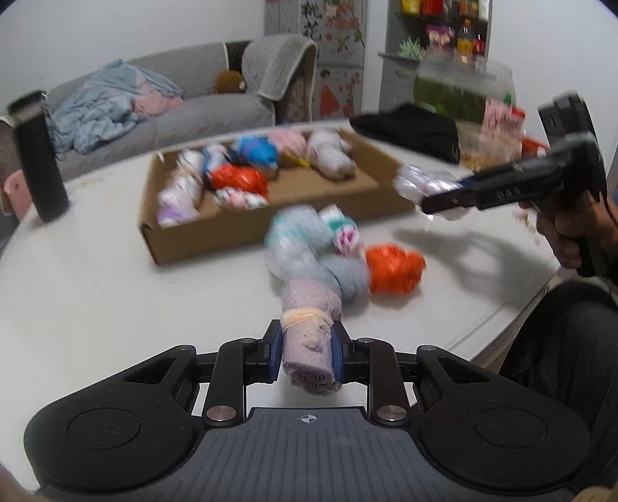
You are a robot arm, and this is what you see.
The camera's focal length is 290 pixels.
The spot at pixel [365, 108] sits 1.730 m from the camera.
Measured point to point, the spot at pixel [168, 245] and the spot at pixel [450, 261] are 0.297 m apart.
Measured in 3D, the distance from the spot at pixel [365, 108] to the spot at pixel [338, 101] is 0.207 m.
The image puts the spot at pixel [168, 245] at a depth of 0.260 m.
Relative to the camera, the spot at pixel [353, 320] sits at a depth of 0.232 m.
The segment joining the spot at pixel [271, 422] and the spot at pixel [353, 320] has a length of 0.183 m.
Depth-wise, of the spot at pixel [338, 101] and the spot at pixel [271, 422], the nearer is the spot at pixel [271, 422].
